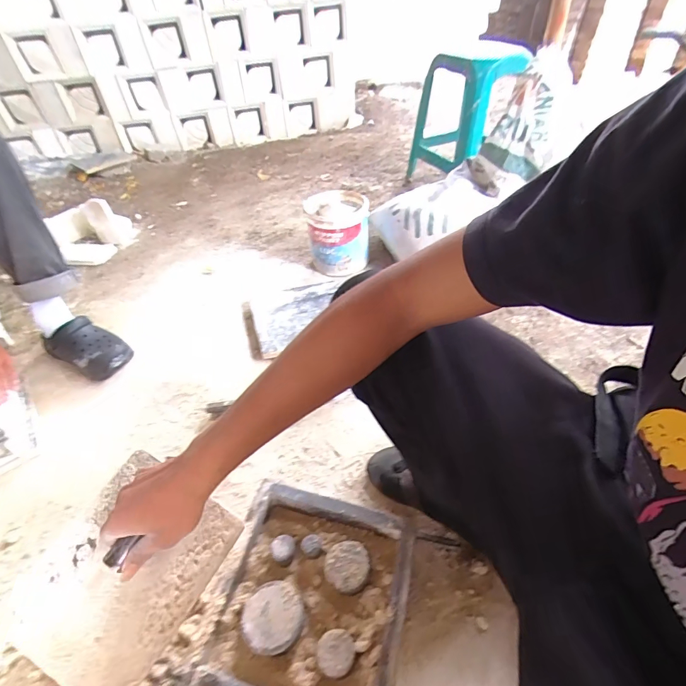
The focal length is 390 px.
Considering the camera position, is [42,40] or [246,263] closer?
[246,263]

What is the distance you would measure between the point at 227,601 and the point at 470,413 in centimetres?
38.7

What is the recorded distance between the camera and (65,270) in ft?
2.601

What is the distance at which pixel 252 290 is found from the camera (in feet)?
3.640

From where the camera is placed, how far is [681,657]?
255mm

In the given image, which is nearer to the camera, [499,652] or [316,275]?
[499,652]

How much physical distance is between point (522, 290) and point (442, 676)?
543 mm

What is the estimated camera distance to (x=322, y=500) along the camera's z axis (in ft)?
1.870

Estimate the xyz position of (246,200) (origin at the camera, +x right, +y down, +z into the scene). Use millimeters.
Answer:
(-384, -567, 1549)

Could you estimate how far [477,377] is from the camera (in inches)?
15.56

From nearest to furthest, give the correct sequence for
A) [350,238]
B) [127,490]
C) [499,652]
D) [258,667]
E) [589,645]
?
[589,645], [127,490], [258,667], [499,652], [350,238]

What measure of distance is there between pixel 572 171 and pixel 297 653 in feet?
1.906

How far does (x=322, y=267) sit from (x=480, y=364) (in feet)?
2.653

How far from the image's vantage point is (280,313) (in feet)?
3.321

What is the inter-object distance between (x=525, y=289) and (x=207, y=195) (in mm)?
1545

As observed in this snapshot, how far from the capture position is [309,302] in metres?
1.045

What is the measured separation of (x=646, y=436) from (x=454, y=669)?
0.469 m

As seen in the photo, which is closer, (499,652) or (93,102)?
(499,652)

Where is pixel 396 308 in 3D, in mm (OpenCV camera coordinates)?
(47, -31, 346)

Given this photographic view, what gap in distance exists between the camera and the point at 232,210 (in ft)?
4.851

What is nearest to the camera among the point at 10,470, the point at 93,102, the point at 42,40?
the point at 10,470

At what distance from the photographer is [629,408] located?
15.88 inches

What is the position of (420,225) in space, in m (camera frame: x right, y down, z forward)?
(0.209, -0.318, 1.057)
